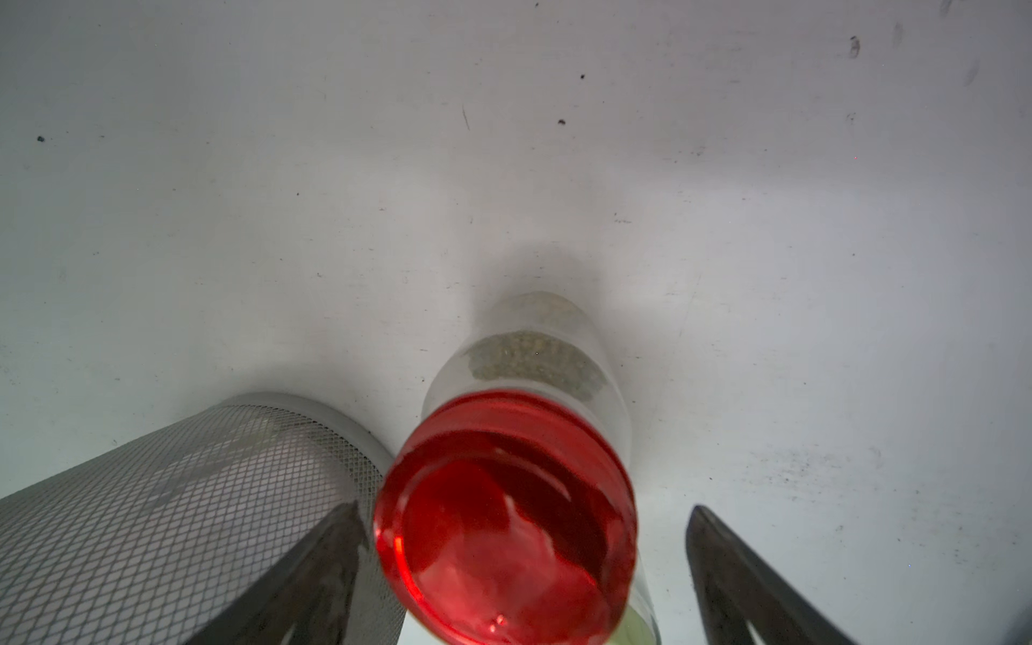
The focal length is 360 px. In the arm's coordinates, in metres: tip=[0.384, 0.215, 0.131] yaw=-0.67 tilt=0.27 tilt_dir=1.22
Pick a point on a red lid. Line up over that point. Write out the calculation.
Red lid: at (507, 518)
Going straight down, the gripper lands at: (522, 526)
Offset right in the image ≈ -0.002 m
Offset up in the image ≈ 0.014 m
Image right, in the arm's axes = (cos(yaw), sin(yaw)) = (cos(-0.67), sin(-0.67)) = (0.784, -0.621)
Image up, in the arm's axes = (-sin(yaw), cos(yaw)) = (0.621, 0.784)
Move = offset right * image right + offset up * image up = -0.002 * (0.784, -0.621) + 0.014 * (0.621, 0.784) = (0.007, 0.012) m
Target = tip + move = (0.384, 0.215) + (0.007, 0.012) = (0.391, 0.227) m
Distance to move = sqrt(0.007^2 + 0.012^2) = 0.014 m
Lined up to begin with (within 0.02 m)? 0.014 < 0.02, so yes
